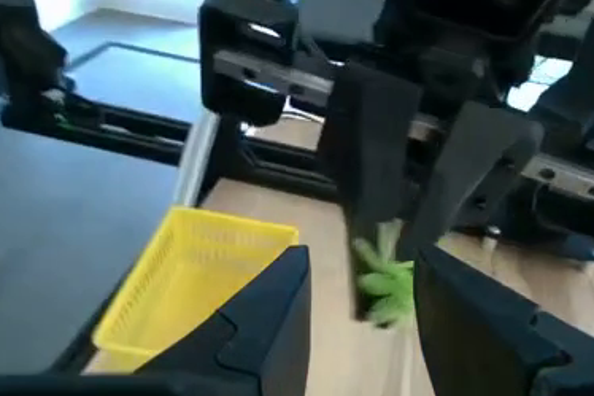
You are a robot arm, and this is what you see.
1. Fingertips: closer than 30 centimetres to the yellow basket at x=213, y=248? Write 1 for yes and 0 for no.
0
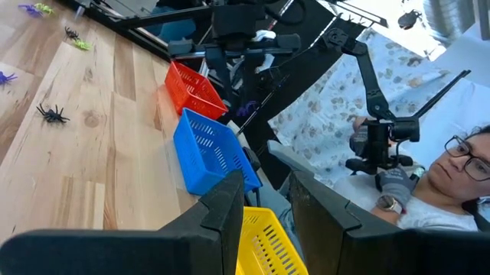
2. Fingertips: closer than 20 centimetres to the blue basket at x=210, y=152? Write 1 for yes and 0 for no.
0
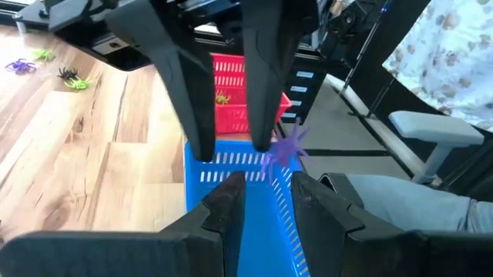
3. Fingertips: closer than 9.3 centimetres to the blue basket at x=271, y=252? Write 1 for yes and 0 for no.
0
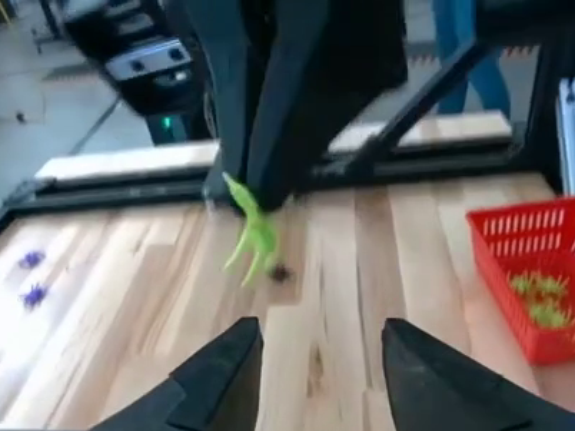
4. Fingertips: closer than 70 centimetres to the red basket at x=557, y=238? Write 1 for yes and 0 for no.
1
